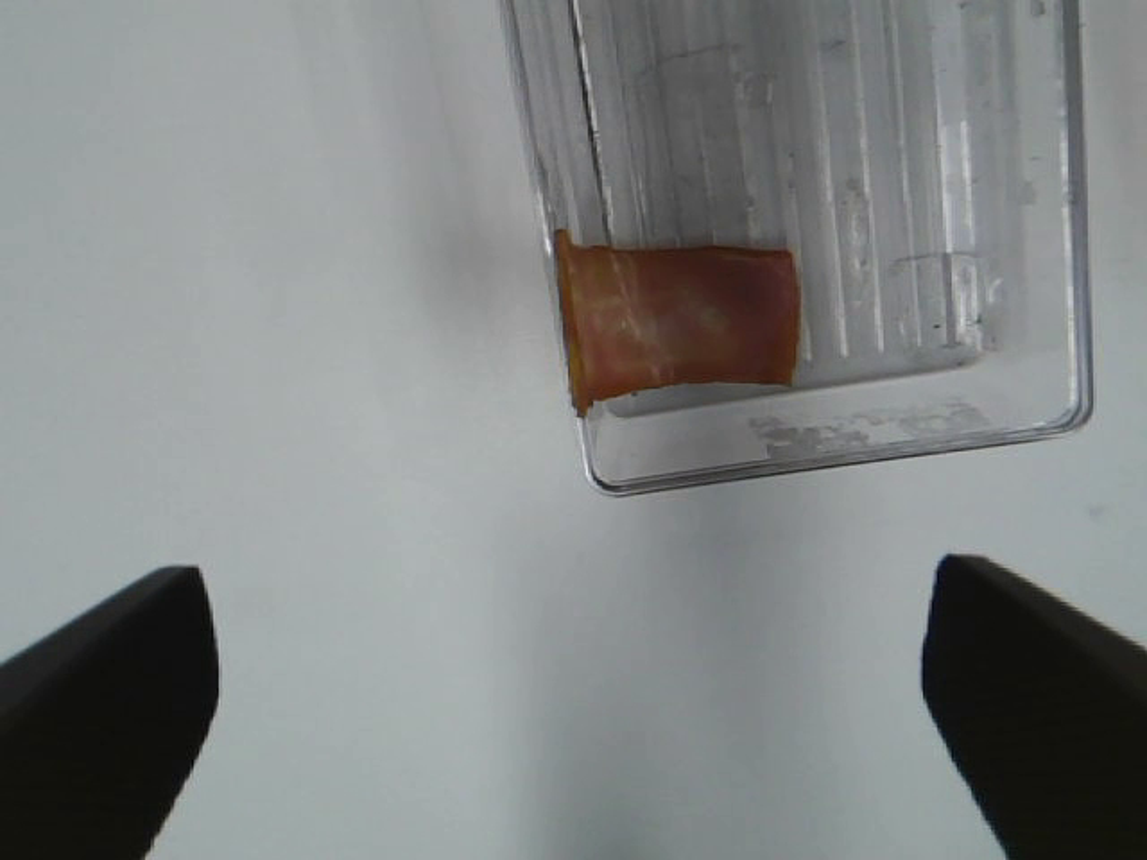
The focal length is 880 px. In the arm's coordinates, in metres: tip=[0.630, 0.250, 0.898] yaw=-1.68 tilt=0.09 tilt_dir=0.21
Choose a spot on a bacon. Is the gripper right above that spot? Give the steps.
Bacon: at (690, 314)
Going straight down, the gripper lands at: (575, 384)
Gap right in the image ≈ 0.036 m
Gap up in the image ≈ 0.013 m
Image right, in the arm's axes = (cos(yaw), sin(yaw)) = (cos(-1.68), sin(-1.68)) = (-0.109, -0.994)
Image up, in the arm's axes = (-sin(yaw), cos(yaw)) = (0.994, -0.109)
Move = gap right · image right + gap up · image up = 0.036 · (-0.109, -0.994) + 0.013 · (0.994, -0.109) = (0.009, -0.037) m
Target = tip + move = (0.630, 0.250) + (0.009, -0.037) = (0.639, 0.213) m
Length of the move = √(0.009² + (-0.037)²) = 0.038 m
Lined up (within 0.02 m)? 0.038 ≥ 0.02, so no
